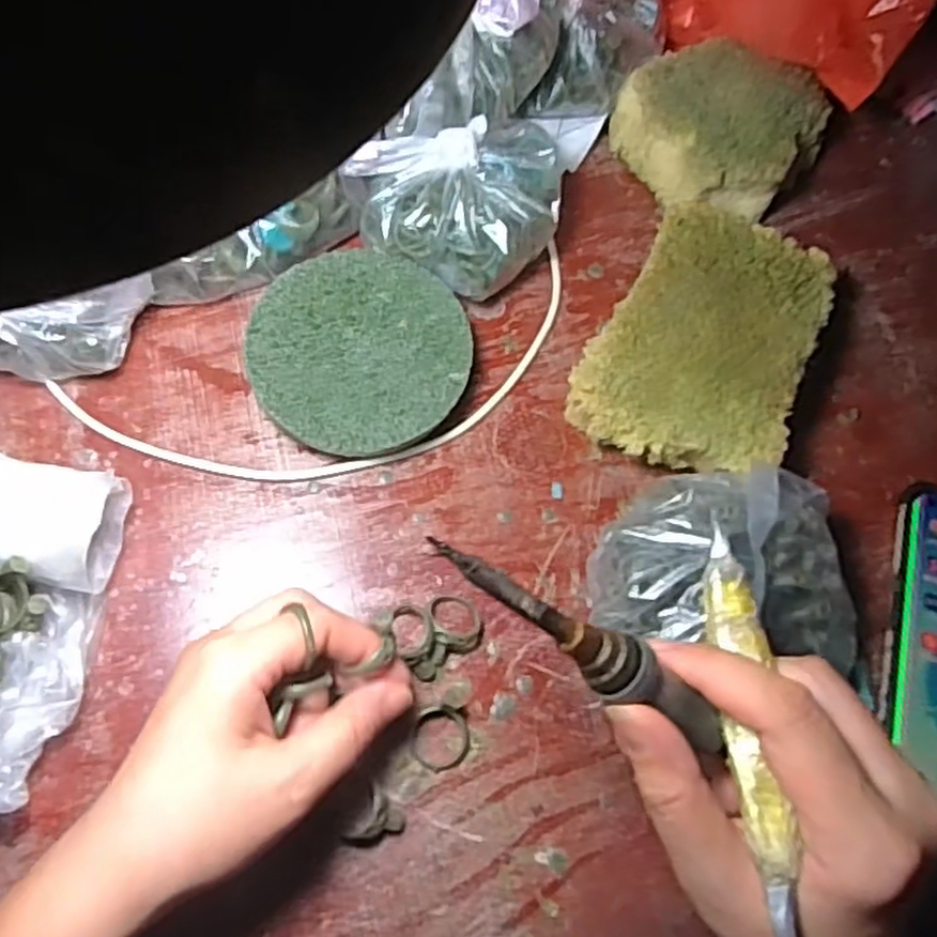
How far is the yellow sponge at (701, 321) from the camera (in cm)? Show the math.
Edges: (744, 219), (650, 466)
Actual span ≈ 13.3 cm
Span in the image = √((744 − 650)² + (466 − 219)²) = 264 px
Focal length ≈ 760 px
Depth = focal length × actual span / span in the image = 760 × 13.3 / 264 = 38.3 cm
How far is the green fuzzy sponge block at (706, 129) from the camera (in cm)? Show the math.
Edges: (608, 124), (827, 124)
Actual span ≈ 12.6 cm
Span in the image = 827 − 608 = 219 px
Depth = focal length × actual span / span in the image = 760 × 12.6 / 219 = 43.7 cm
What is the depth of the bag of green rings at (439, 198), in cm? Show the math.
Edges: (342, 173), (563, 173)
Actual span ≈ 11.4 cm
Span in the image = 563 − 342 = 221 px
Depth = focal length × actual span / span in the image = 760 × 11.4 / 221 = 39.2 cm
